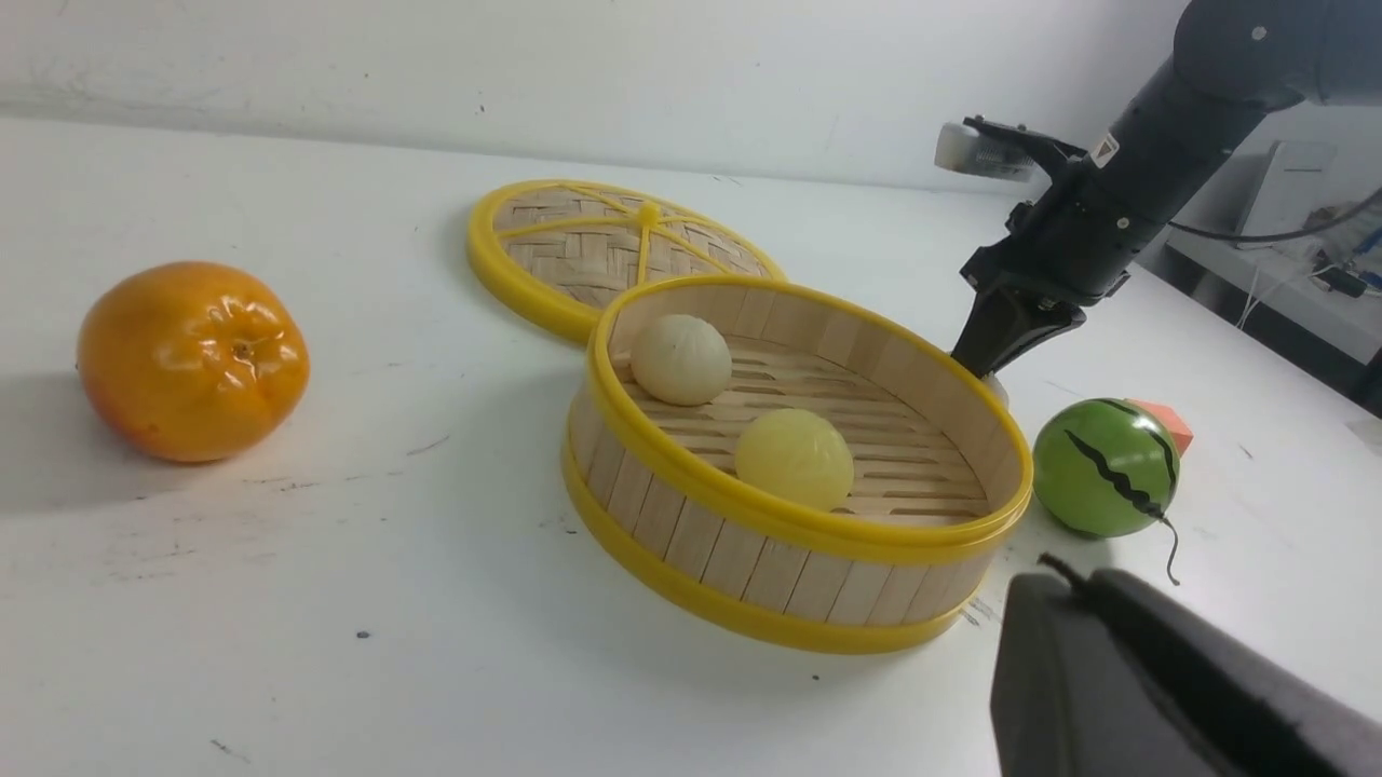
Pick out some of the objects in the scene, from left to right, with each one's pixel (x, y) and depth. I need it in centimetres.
1. orange pumpkin: [186, 362]; 36.2 cm
2. woven bamboo steamer lid: [557, 253]; 60.3 cm
3. beige ball: [680, 359]; 47.4 cm
4. pale yellow ball: [797, 455]; 43.1 cm
5. round bamboo steamer basket: [944, 473]; 51.0 cm
6. green watermelon: [1106, 466]; 51.6 cm

